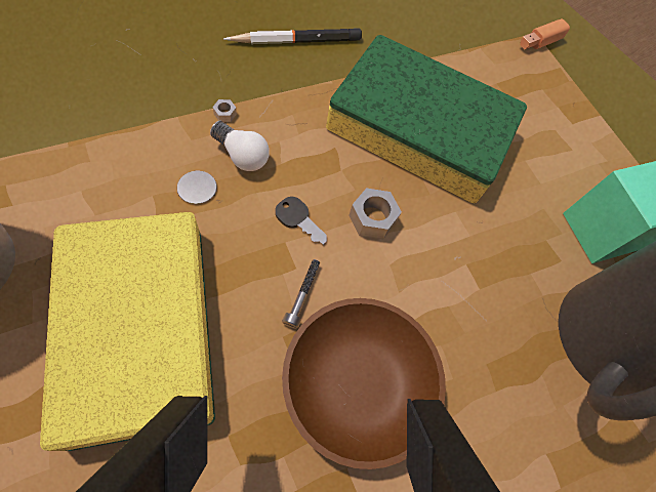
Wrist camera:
The coin at (197, 188) appears at a camera distance of 27 centimetres.
The bolt at (300, 298) appears at a camera distance of 24 centimetres.
The key at (298, 218) appears at a camera distance of 27 centimetres.
The nut at (378, 203) appears at a camera distance of 28 centimetres.
